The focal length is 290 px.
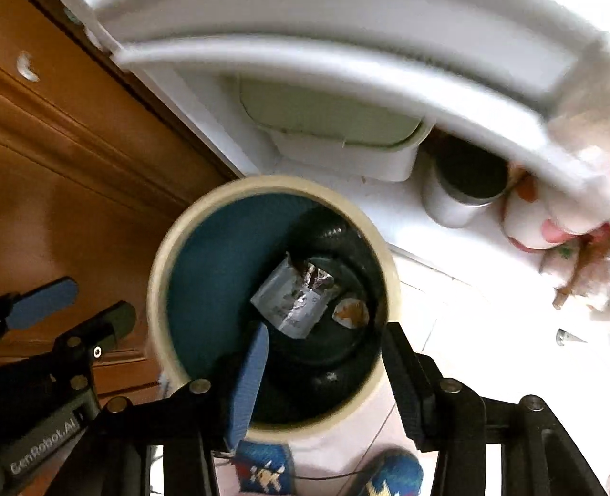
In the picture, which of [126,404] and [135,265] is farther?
[135,265]

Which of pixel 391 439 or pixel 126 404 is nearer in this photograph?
pixel 126 404

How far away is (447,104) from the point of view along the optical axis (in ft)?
0.273

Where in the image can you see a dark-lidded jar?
[464, 190]

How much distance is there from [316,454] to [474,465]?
18.34 inches

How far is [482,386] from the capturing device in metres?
0.364

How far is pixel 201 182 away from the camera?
0.391 meters

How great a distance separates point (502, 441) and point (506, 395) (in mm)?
441

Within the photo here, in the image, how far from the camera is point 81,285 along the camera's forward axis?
0.266 meters

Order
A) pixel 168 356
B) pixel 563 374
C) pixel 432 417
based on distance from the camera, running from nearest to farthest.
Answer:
1. pixel 432 417
2. pixel 168 356
3. pixel 563 374

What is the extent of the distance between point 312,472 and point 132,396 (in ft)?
1.107

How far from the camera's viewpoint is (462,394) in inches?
2.61

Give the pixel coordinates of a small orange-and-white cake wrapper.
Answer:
(349, 314)

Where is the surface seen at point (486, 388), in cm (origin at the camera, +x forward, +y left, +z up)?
(36.2, -28.5, -22.3)

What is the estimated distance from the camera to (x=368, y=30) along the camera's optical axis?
0.076 metres

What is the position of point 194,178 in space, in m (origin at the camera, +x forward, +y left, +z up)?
(0.374, 0.152, 0.095)

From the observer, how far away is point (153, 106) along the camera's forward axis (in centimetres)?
24.4

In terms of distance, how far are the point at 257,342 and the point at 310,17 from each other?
0.120 meters

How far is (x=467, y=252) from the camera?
36.7cm

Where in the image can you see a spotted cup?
(526, 218)

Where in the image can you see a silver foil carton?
[294, 299]
